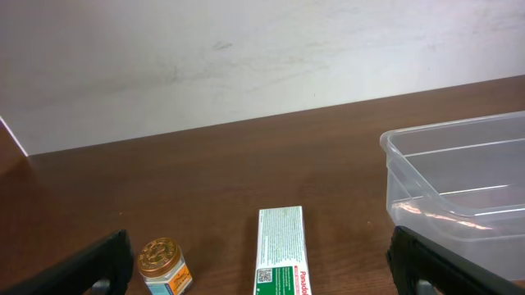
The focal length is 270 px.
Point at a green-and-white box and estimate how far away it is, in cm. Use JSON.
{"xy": [282, 255], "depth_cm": 25.7}
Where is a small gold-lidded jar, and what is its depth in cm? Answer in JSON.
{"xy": [162, 265], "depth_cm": 23.9}
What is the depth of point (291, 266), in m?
0.24
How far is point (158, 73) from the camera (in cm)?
57.2
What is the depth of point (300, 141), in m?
0.51
